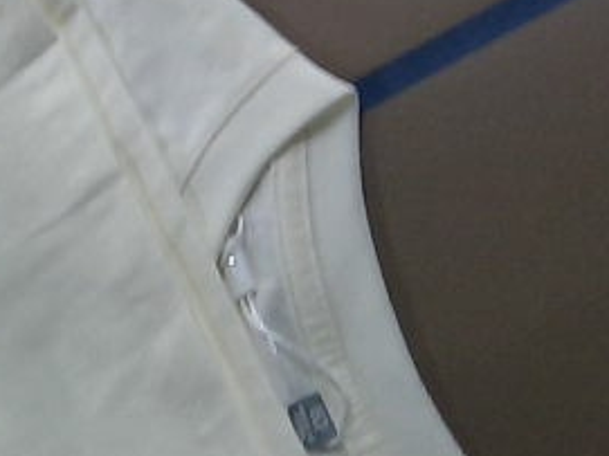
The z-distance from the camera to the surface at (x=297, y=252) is 0.307m.
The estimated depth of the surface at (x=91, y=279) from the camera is 0.326m.
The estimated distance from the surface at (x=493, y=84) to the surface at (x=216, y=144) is 0.083m.
